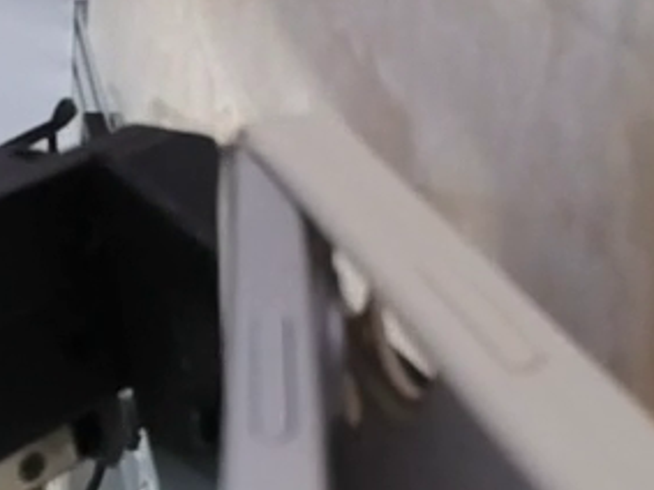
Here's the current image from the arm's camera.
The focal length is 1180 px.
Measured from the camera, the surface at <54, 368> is 7.7 inches away.
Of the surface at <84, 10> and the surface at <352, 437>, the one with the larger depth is the surface at <84, 10>.
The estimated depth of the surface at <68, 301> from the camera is 7.5 inches.
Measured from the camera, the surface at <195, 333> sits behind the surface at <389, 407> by 3.2 inches.
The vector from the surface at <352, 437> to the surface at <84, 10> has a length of 24.0 inches.
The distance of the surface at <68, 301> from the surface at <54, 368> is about 0.5 inches.
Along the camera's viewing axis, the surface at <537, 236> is 7.0 inches out.
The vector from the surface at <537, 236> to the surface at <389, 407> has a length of 3.2 inches.
